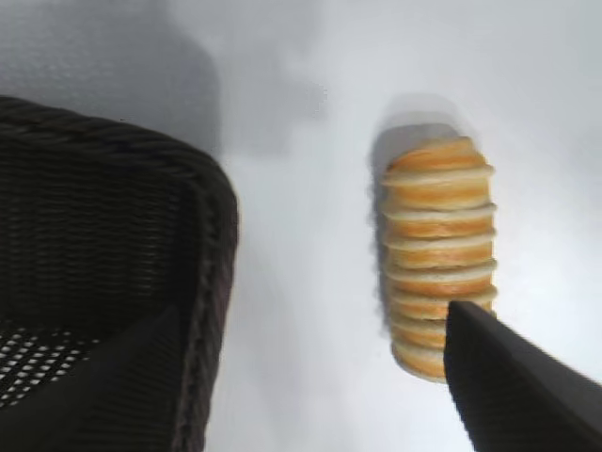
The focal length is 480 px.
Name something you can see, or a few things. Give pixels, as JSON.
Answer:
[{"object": "bread", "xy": [437, 255]}]

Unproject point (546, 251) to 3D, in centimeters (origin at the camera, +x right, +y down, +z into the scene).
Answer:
(14.6, 2.2, 29.4)

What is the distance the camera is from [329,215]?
299 millimetres

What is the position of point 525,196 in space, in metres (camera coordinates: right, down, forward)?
(0.132, -0.011, 0.290)

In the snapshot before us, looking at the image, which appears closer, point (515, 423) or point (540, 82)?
point (515, 423)

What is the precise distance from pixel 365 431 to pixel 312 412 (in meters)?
0.037

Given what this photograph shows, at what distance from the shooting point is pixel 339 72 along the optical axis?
287 mm

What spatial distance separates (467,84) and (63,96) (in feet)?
0.801

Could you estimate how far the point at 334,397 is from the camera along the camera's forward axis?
12.51 inches

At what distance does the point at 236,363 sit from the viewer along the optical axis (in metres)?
0.317

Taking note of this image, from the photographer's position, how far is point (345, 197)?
297 mm

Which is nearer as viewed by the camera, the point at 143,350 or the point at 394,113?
the point at 143,350

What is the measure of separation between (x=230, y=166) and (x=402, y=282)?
0.408 ft

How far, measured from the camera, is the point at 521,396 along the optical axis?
8.4cm

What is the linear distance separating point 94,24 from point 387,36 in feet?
0.574

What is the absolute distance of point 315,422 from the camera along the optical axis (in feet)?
1.054

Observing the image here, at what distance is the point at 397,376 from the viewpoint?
1.025 ft
